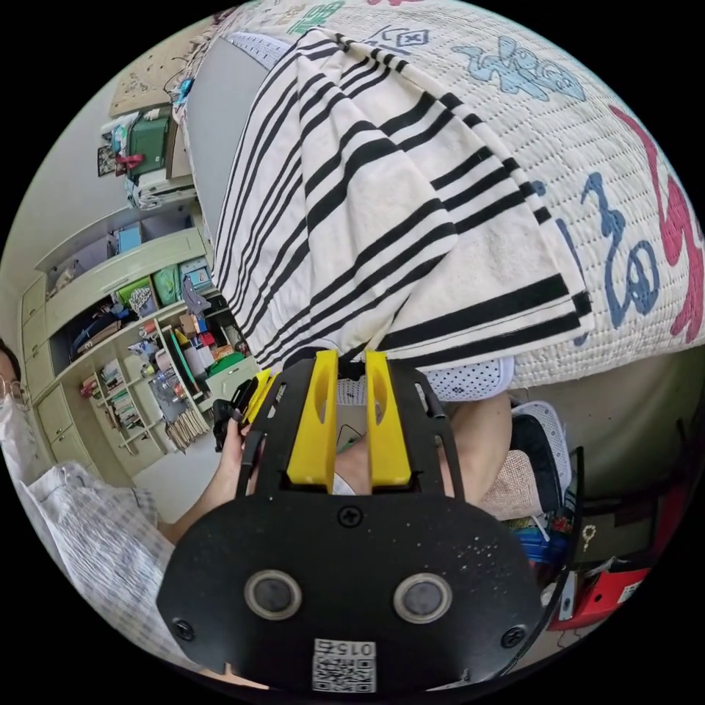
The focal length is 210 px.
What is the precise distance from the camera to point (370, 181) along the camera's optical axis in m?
0.11

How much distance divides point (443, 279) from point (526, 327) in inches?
2.66

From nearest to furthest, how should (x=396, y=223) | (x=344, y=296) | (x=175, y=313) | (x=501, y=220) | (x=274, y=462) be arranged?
(x=274, y=462), (x=501, y=220), (x=396, y=223), (x=344, y=296), (x=175, y=313)

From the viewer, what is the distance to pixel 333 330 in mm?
229

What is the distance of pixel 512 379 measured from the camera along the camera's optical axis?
5.62 inches

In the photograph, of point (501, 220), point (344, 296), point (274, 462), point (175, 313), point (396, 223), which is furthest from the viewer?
point (175, 313)

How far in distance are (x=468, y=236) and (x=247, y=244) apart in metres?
0.34

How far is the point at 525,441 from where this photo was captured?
1.350 feet

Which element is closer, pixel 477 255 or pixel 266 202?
pixel 477 255

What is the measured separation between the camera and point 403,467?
62 millimetres

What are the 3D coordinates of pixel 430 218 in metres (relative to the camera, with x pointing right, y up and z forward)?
(0.050, 0.092, 0.112)

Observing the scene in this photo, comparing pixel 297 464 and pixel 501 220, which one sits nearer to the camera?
pixel 297 464

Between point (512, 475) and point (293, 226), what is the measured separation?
0.73m

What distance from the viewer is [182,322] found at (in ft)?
5.63

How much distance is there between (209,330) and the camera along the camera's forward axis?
2.07 m

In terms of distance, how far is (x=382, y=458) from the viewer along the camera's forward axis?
0.213ft

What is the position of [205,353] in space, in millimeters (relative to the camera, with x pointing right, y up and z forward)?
(-1697, 67, 2005)

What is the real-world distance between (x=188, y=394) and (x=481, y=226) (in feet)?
7.62

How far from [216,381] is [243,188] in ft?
6.73

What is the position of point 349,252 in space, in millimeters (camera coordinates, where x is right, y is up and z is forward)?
(-4, 92, 165)

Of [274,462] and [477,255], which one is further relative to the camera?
[477,255]

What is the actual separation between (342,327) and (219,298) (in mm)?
2191

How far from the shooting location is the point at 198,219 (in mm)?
1736
